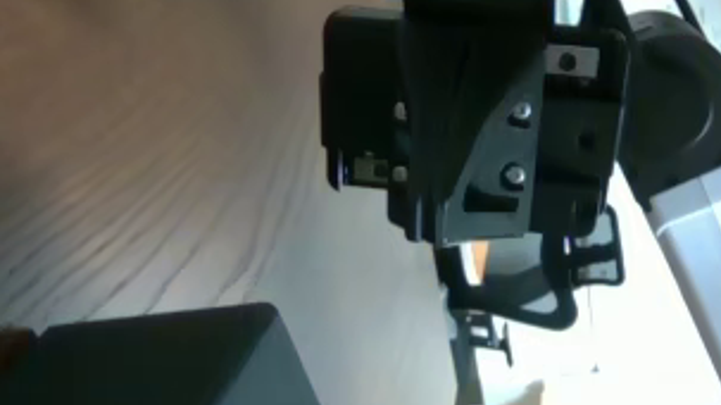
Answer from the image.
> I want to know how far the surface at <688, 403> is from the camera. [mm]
3182 mm.
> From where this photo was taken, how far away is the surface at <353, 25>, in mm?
256 mm.
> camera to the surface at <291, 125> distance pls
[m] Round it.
0.53 m.
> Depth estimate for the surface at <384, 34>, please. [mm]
255 mm.
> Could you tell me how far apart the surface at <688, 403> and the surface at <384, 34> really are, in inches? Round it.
134 in.
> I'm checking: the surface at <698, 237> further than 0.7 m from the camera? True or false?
False.
